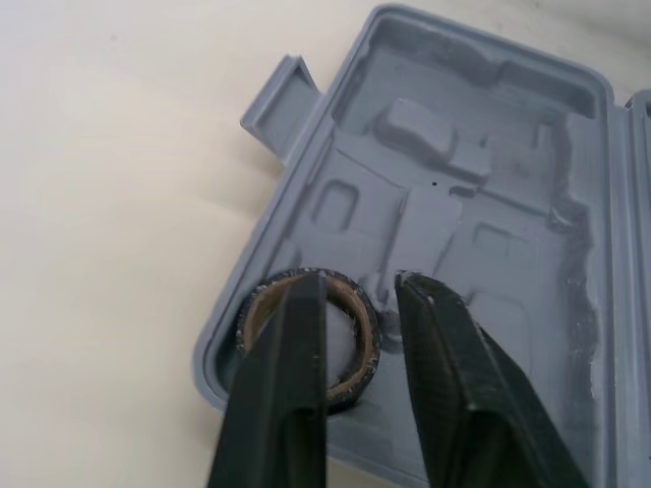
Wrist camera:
farther from lens, the spot at pixel (480, 102) or the spot at pixel (381, 138) = the spot at pixel (480, 102)
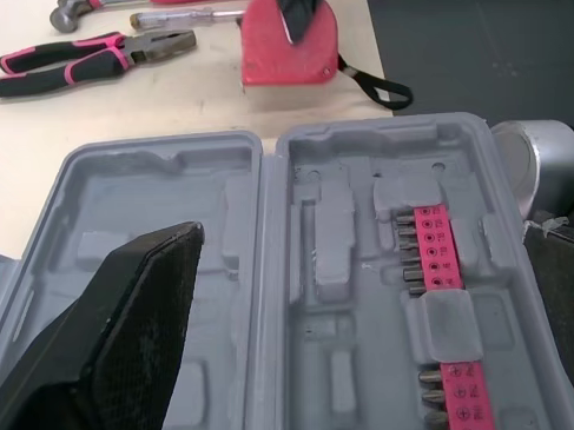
farther from lens, the spot at pixel (31, 33) or the spot at pixel (183, 107) = the spot at pixel (31, 33)
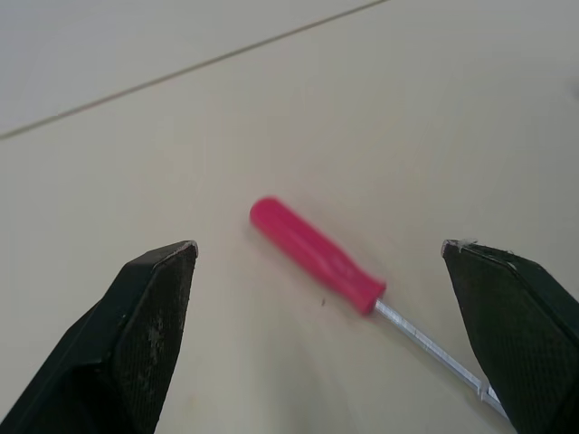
farther from lens, the spot at pixel (155, 395) or the spot at pixel (340, 352) = the spot at pixel (340, 352)
